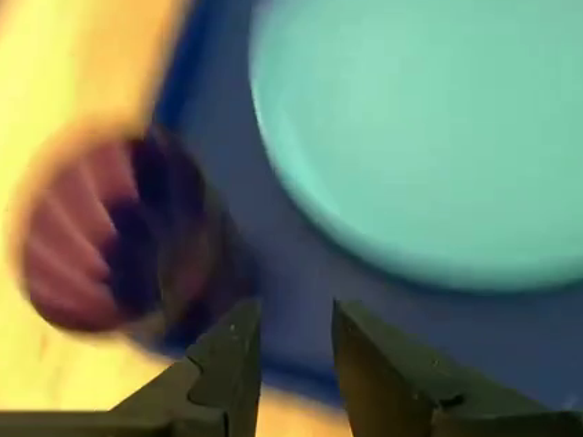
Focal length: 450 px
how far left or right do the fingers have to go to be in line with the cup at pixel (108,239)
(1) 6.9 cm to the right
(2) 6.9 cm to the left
2
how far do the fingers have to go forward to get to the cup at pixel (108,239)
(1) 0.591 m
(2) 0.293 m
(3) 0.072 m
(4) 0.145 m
3
